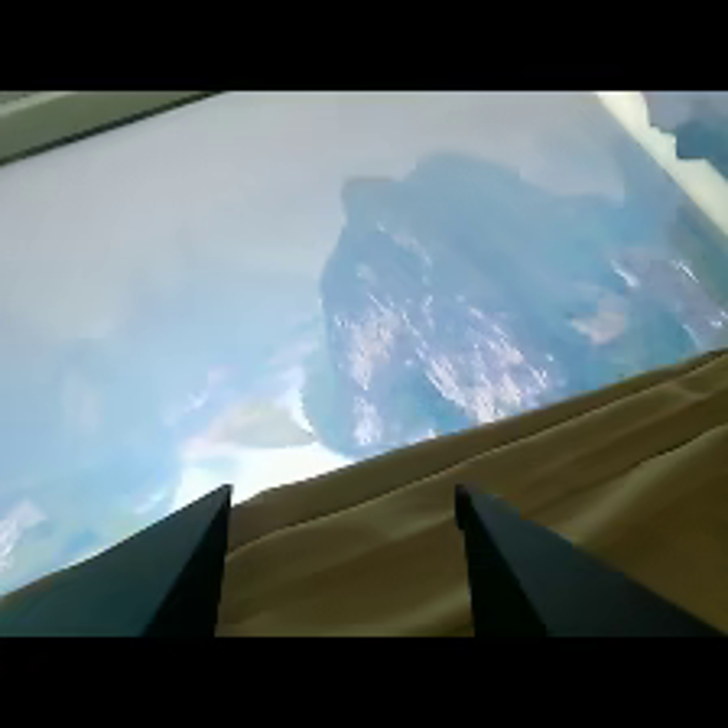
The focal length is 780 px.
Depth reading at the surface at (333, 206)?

571 millimeters

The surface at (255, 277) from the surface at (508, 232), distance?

177 millimeters

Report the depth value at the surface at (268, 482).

477 millimeters

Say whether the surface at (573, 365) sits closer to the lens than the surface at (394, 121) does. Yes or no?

Yes

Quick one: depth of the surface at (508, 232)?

536 millimeters

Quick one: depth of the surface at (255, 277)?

541 millimeters

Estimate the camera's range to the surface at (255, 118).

635 millimeters

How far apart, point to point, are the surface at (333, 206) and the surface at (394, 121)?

99 millimeters

